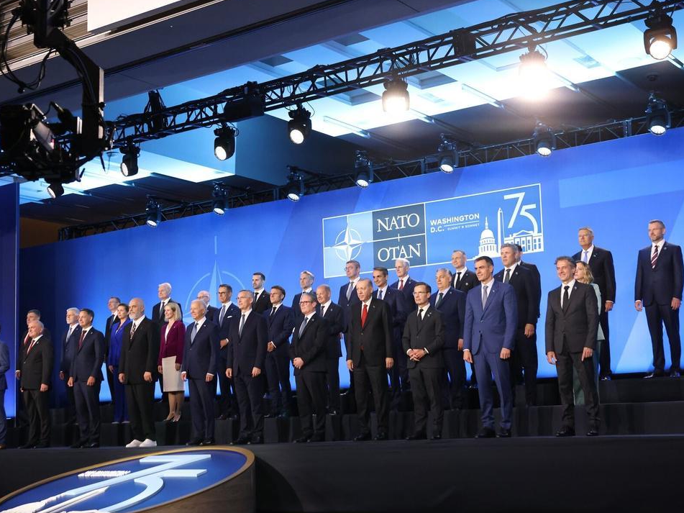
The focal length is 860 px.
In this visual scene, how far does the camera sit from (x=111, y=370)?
9.74 metres

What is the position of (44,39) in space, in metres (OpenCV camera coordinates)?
(-1.51, -1.10, 4.40)

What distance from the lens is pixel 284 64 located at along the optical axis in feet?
30.2

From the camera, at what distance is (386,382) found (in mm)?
7087

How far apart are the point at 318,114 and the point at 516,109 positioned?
2444 millimetres

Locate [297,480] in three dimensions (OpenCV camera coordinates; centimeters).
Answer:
(-35, 177, 683)

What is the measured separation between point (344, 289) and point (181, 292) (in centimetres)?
470

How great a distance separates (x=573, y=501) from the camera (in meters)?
5.70

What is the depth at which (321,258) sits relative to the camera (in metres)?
11.5

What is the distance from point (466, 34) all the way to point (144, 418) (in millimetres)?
4621

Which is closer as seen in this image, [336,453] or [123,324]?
[336,453]

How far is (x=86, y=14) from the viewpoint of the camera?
21.0ft

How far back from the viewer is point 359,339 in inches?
282

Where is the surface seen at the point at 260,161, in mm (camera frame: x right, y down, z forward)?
(-1159, -1342, 12206)

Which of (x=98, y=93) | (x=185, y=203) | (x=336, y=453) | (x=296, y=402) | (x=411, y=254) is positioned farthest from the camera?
(x=185, y=203)

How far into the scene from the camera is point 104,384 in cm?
1312

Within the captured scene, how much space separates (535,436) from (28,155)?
405 centimetres

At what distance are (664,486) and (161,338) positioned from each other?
513cm

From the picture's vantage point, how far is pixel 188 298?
496 inches

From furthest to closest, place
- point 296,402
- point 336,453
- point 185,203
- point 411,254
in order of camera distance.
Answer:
point 185,203, point 411,254, point 296,402, point 336,453

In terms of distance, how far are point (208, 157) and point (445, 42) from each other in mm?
5341

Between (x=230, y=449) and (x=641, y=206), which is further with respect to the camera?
(x=641, y=206)

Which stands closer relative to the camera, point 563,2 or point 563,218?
point 563,2
